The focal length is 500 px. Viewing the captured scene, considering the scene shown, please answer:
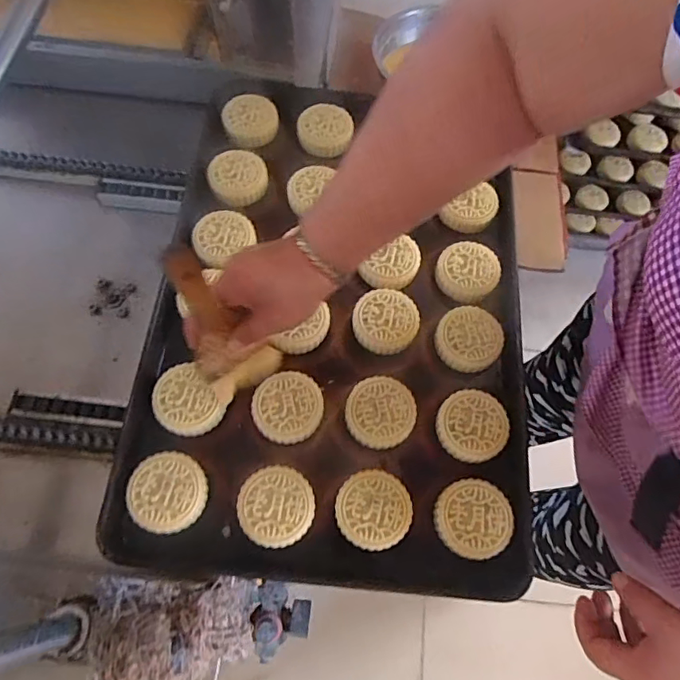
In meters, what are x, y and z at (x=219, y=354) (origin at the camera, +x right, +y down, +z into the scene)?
(-0.110, 0.013, 0.458)

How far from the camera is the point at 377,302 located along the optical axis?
1.823 feet

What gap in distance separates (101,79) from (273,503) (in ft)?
2.031

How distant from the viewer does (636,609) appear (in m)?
0.385

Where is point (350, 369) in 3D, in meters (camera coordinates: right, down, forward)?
(0.012, 0.032, 0.554)

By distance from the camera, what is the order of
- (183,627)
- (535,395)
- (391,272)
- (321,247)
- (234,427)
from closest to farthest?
1. (321,247)
2. (183,627)
3. (234,427)
4. (391,272)
5. (535,395)

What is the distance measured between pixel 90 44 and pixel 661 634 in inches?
34.80

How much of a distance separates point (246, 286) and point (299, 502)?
0.212 m

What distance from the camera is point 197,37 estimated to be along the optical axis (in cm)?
71.6

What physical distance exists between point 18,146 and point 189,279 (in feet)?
1.552

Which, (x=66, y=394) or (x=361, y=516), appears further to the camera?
(x=66, y=394)

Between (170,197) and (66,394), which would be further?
(170,197)

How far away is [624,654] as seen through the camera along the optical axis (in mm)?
376

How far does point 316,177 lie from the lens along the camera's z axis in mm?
618

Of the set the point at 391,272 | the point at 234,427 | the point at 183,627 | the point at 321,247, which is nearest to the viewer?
the point at 321,247

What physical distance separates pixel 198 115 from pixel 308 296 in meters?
0.436

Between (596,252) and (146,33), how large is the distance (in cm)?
112.0

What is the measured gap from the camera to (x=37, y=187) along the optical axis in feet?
2.199

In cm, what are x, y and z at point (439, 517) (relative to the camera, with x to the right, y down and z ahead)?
(9.4, 17.0, 47.7)

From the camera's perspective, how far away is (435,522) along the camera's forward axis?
0.479 m

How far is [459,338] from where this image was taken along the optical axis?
544mm

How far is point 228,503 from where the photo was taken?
491 millimetres

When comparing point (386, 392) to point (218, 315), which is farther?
point (386, 392)
